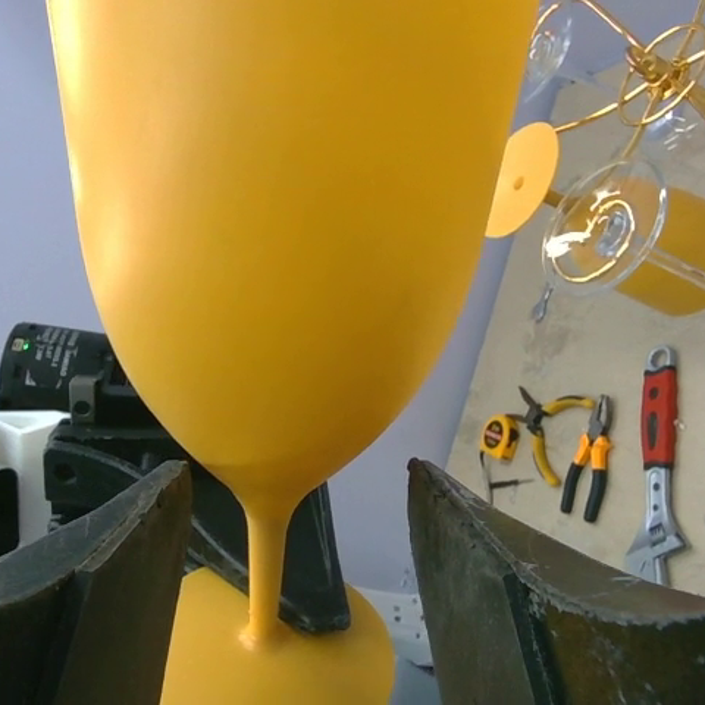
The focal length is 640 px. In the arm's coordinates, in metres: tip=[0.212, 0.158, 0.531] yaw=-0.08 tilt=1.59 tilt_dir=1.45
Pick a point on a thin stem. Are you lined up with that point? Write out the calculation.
Thin stem: pixel (265, 564)
Going straight down, the gripper lands: right of the picture
Gap right in the picture ≈ -0.025 m
Gap up in the picture ≈ -0.010 m
Picture right, in the arm's axes = (cos(yaw), sin(yaw)) = (cos(-0.08), sin(-0.08)) = (0.997, -0.080)
Picture up, in the arm's axes = (-sin(yaw), cos(yaw)) = (0.080, 0.997)
Move = gap right * picture right + gap up * picture up = -0.025 * (0.997, -0.080) + (-0.010) * (0.080, 0.997) = (-0.026, -0.008) m
Target = tip + move = (0.212, 0.158) + (-0.026, -0.008) = (0.186, 0.150) m
Distance to move = sqrt((-0.026)^2 + (-0.008)^2) = 0.027 m
Lined up (within 0.02 m)? 0.027 >= 0.02, so no
